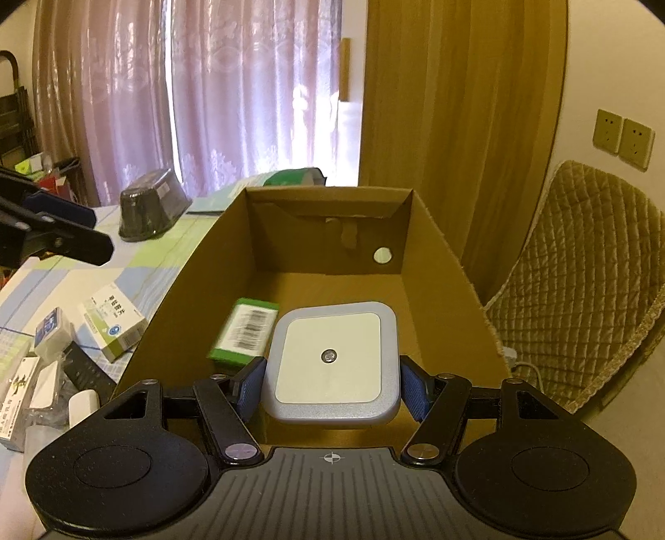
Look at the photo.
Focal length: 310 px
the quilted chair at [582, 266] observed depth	0.469 m
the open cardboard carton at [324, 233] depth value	0.391 m
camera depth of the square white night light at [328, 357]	0.127 m
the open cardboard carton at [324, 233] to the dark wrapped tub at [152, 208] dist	0.358 m
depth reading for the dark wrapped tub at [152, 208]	0.504 m
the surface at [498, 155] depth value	0.614 m
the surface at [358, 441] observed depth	0.245 m
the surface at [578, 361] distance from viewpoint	0.442 m
